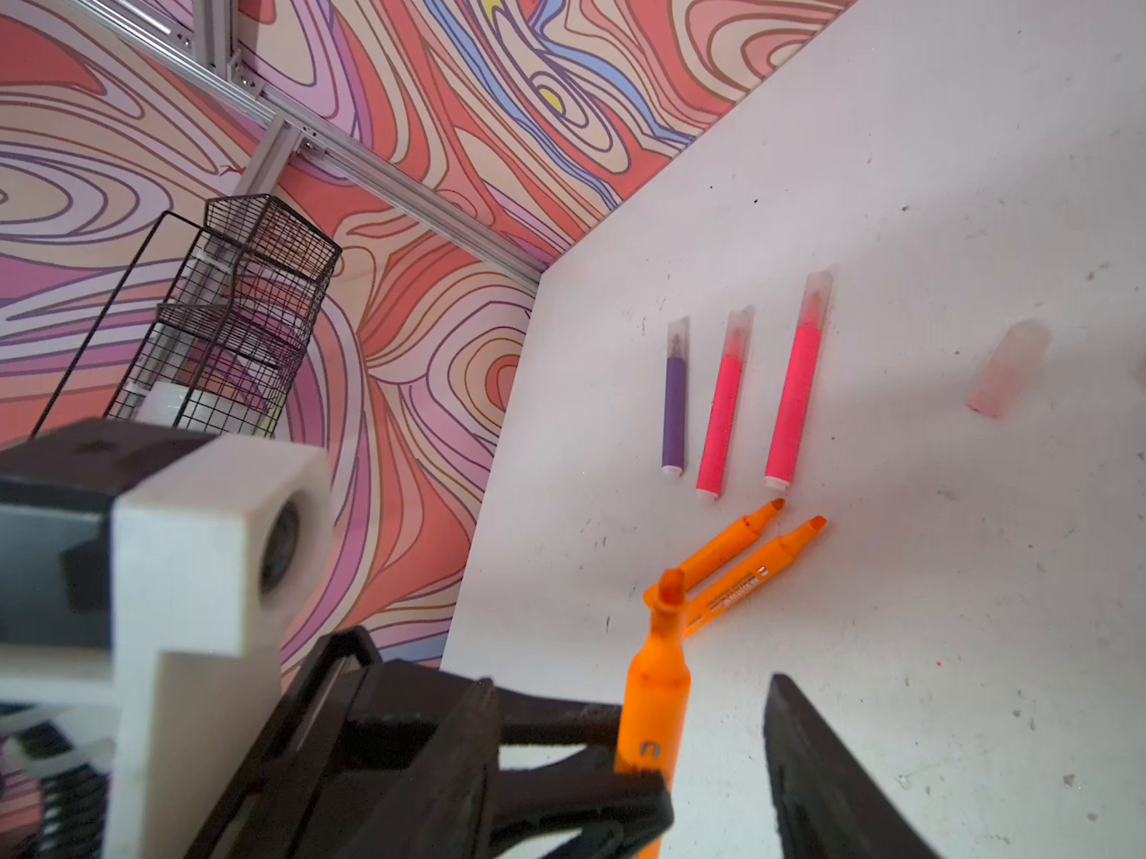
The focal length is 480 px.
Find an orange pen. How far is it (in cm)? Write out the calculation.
Position in the image: (657, 678)
Edge pixels: (629, 670), (690, 681)
Span in pixels = sqrt((690 - 629)^2 + (681 - 670)^2) = 62 px
Physical span: about 1.4 cm
Distance = focal length * physical span / span in pixels = 480 * 1.4 / 62 = 10.8 cm
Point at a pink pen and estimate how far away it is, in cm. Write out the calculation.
Position in the image: (781, 460)
Edge pixels: (775, 490), (821, 272)
Span in pixels = sqrt((821 - 775)^2 + (490 - 272)^2) = 223 px
Physical span: about 13.7 cm
Distance = focal length * physical span / span in pixels = 480 * 13.7 / 223 = 29.5 cm
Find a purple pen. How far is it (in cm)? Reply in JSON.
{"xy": [676, 365], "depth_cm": 39.9}
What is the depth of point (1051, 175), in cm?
22.8
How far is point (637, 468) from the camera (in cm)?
40.9
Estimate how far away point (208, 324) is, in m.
0.54
